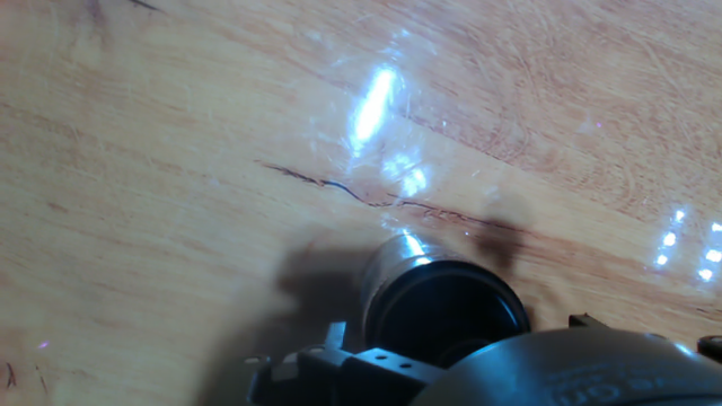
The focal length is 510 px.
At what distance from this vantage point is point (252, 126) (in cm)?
29.9

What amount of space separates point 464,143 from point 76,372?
26.7 cm

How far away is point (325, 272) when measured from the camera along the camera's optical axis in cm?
30.5

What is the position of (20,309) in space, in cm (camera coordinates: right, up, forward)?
(-20.3, -6.1, 29.9)

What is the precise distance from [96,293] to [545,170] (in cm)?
27.5

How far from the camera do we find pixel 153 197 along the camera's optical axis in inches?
11.76

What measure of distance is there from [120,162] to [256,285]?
0.106 m

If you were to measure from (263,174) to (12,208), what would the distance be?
14.6 centimetres

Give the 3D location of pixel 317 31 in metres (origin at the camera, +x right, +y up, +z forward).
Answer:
(-0.029, 0.101, 0.297)

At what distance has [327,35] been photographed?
0.977 ft

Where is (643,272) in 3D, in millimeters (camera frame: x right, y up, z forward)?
(167, -41, 311)

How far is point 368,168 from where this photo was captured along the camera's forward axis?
0.993 feet

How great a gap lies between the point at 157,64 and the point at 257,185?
0.089 meters

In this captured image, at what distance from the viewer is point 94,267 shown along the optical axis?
0.300 m

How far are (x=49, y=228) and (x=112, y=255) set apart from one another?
39mm

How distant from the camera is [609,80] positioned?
1.001 feet

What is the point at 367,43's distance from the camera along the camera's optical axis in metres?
0.299

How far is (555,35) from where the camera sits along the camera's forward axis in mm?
303
